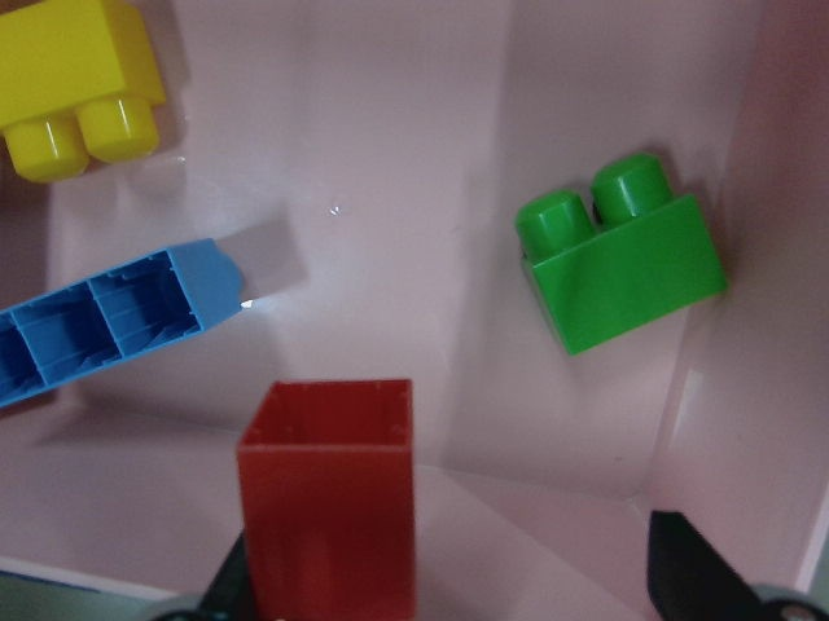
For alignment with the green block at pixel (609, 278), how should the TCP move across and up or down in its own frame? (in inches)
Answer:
In gripper coordinates, pointing the fingers straight at the green block at pixel (609, 278) calls for a shift of 2.3 in right and 2.5 in up.
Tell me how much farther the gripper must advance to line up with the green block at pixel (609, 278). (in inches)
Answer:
The approach depth from the fingertips to the green block at pixel (609, 278) is about 2.7 in.
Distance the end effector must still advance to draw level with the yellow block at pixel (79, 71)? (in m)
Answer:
The axial distance from the jaws to the yellow block at pixel (79, 71) is 0.072 m.
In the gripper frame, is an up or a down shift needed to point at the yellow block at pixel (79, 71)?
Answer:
For pointing at the yellow block at pixel (79, 71), the required vertical shift in the gripper frame is up.
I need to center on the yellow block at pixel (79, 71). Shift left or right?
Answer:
The yellow block at pixel (79, 71) is positioned to the gripper's left.
